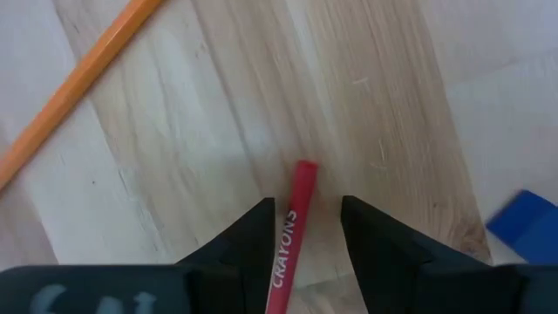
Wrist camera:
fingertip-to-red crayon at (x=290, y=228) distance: 1 cm.
